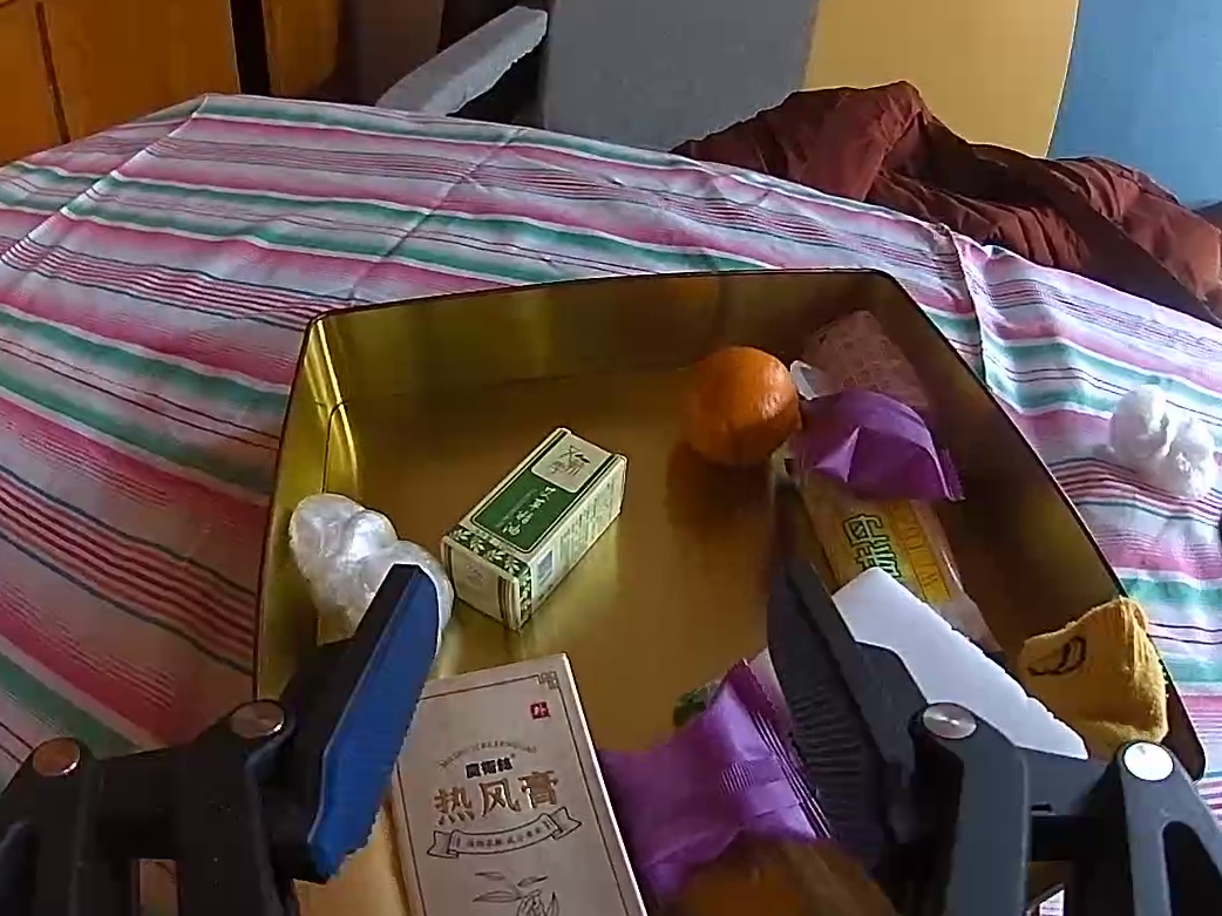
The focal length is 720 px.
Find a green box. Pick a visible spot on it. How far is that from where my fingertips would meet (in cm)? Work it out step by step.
Where the fingertips would meet: at (599, 575), depth ~ 13.1 cm
Green box: at (535, 524), depth ~ 24.0 cm
Ahead = object depth - fingertip depth = 24.0 - 13.1 = 10.9 cm
Right of the fingertips ~ -2.2 cm
Down from the fingertips ~ 1.2 cm
Straight-line distance = sqrt(ahead**2 + right**2 + down**2) = sqrt(10.9**2 + (-2.2)**2 + 1.2**2) = 11.2 cm
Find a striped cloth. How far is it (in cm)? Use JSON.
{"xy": [66, 294], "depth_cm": 37.9}
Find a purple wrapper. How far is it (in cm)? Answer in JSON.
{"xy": [869, 446], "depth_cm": 25.4}
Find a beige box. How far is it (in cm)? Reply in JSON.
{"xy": [518, 839], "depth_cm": 14.1}
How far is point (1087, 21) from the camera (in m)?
0.754
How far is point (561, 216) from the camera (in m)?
0.456
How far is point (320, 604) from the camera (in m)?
0.213
